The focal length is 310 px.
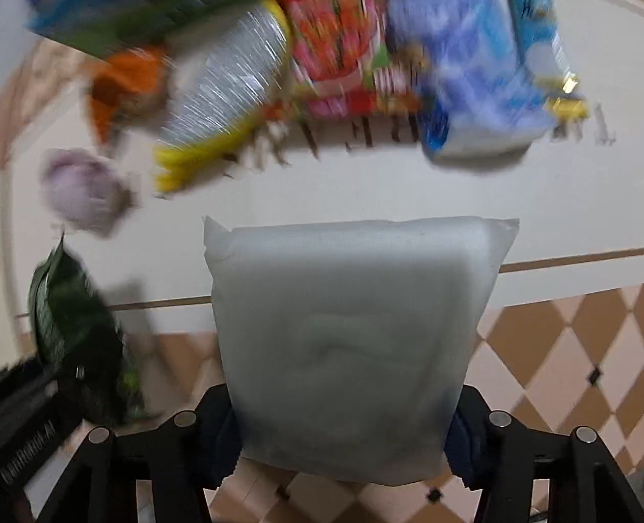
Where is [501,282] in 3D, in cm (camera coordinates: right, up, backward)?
(10.1, -1.1, -15.8)

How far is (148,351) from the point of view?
215 mm

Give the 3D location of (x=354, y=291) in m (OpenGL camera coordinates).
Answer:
(0.007, -0.007, -0.071)

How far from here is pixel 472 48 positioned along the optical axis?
0.12 metres

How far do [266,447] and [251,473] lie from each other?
0.16m

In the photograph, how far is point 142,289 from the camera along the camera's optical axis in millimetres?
211

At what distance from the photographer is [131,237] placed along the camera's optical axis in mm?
210

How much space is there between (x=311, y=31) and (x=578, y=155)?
0.17m

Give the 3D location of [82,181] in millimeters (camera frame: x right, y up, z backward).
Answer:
(-173, 59, -173)

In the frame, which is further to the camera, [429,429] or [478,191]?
[478,191]

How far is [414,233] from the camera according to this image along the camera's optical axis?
6.8 centimetres

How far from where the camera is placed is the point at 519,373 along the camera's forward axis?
6.22 inches

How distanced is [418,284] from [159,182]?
193mm

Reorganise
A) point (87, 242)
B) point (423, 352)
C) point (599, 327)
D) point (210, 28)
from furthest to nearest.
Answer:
1. point (87, 242)
2. point (210, 28)
3. point (599, 327)
4. point (423, 352)

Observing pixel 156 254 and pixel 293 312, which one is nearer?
pixel 293 312

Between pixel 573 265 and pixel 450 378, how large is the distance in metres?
0.14

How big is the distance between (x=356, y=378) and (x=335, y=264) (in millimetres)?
30

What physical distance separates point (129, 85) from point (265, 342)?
203 mm

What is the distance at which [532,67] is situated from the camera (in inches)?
4.98

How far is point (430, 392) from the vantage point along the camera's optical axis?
7.4 cm

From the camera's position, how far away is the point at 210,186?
191 mm

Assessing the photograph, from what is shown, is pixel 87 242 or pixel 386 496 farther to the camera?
pixel 87 242

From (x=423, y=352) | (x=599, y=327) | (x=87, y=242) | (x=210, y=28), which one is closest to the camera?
(x=423, y=352)
